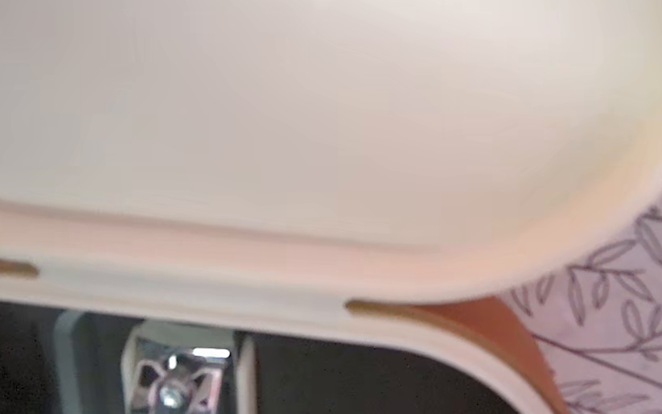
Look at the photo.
**The surface at (34, 371) is how far from the surface at (609, 321)?**
8.8 cm

**The surface at (6, 345) is how far from the surface at (305, 3)?**
6.5 cm

**The surface at (111, 330) is how far from the surface at (455, 63)?**
5.9 cm

**Now determine: the surface at (305, 3) or the surface at (34, 371), which is farther from the camera?**
The surface at (34, 371)

**Depth estimate for the surface at (609, 321), please.**
8.0 cm

**What's the depth to the surface at (455, 63)?**
6.4 cm

**Range to the surface at (6, 345)?**
8.1 cm

**What depth does the camera see the surface at (111, 330) at?**
7.9 cm

